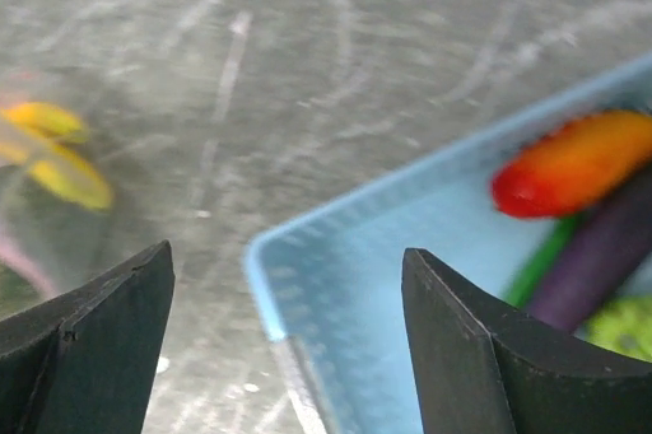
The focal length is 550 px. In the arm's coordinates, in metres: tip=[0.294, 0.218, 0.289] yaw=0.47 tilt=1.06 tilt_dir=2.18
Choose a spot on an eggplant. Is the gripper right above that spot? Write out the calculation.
Eggplant: pixel (623, 229)
Where the gripper would land: (393, 273)
Gap right in the picture ≈ 0.147 m
Gap up in the picture ≈ 0.025 m
Picture right, in the arm's axes = (cos(yaw), sin(yaw)) = (cos(0.47), sin(0.47)) = (0.892, 0.453)
Picture up, in the arm's axes = (-sin(yaw), cos(yaw)) = (-0.453, 0.892)
Move = gap right × picture right + gap up × picture up = 0.147 × (0.892, 0.453) + 0.025 × (-0.453, 0.892) = (0.120, 0.089) m
Target = tip + move = (0.294, 0.218) + (0.120, 0.089) = (0.414, 0.307) m
Distance to move = √(0.120² + 0.089²) = 0.149 m
Lined up (within 0.02 m)? 0.149 ≥ 0.02, so no
